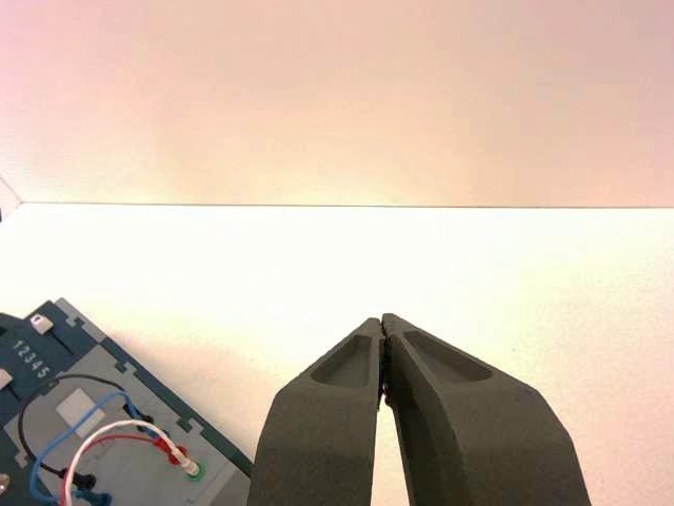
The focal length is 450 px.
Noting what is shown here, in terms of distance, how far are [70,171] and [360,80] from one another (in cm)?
50.2

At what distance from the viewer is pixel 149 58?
0.54 meters

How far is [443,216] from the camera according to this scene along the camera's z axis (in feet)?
1.94

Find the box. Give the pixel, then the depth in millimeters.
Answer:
(71, 411), 399 millimeters

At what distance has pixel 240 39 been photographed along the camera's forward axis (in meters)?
0.49

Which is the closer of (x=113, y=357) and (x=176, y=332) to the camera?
(x=113, y=357)

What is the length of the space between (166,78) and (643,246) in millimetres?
599

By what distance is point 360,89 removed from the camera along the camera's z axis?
0.51 meters

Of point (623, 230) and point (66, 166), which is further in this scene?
point (66, 166)

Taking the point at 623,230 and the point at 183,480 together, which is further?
the point at 623,230

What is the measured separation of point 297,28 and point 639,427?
50.1cm

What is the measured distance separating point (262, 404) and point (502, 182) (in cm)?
38.7

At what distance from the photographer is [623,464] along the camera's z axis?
1.178ft

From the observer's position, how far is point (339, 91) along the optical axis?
1.685 ft

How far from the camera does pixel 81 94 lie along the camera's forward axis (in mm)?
599

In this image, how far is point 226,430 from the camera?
0.45m

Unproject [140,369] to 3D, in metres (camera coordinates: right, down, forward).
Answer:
(-0.180, 0.107, 0.416)

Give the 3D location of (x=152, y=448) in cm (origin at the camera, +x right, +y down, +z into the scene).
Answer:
(-14.7, 15.6, 35.8)
